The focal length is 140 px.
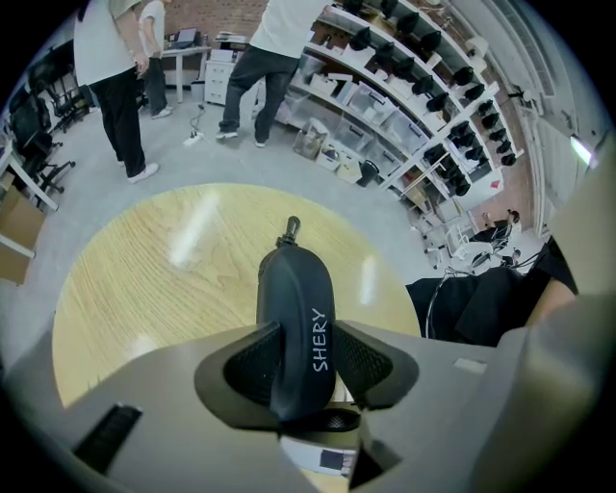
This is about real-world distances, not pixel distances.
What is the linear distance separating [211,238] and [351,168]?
1.69 metres

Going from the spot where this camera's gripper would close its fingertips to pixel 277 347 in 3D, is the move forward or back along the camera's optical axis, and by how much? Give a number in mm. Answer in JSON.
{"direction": "back", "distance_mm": 23}

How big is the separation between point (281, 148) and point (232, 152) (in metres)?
0.50

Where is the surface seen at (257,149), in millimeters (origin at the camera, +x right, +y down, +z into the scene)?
(-478, -971, 1215)

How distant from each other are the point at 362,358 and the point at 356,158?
6.409 ft

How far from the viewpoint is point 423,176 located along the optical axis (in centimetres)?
141.0

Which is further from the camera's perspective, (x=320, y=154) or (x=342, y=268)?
(x=320, y=154)

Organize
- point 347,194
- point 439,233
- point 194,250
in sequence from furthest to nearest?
point 439,233
point 347,194
point 194,250

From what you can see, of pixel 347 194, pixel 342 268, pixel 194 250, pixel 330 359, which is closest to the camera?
pixel 330 359

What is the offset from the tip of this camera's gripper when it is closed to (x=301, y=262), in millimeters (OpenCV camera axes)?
(-12, -43, 1)

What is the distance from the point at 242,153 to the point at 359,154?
4.372 ft

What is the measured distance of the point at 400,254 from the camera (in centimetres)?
149.2

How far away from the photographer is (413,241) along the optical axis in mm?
1701

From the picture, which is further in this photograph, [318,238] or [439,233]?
[439,233]

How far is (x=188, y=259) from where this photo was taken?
0.13m

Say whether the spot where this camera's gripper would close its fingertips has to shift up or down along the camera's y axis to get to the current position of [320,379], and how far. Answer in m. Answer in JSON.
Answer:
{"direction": "down", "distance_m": 0.033}

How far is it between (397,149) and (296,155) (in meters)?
1.27

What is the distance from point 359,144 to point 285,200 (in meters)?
1.84

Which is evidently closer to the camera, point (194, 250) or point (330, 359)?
point (330, 359)

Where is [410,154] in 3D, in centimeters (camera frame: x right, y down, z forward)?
(119.6, -109.4, 129.0)

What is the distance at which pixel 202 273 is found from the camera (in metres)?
0.13

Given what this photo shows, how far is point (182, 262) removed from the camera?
0.421ft

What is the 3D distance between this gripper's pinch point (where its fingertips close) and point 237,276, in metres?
0.09

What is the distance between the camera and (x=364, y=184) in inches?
62.51

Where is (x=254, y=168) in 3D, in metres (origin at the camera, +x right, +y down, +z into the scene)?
(-0.455, -0.711, 1.135)

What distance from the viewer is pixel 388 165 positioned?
4.941 ft

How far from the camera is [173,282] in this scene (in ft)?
0.39
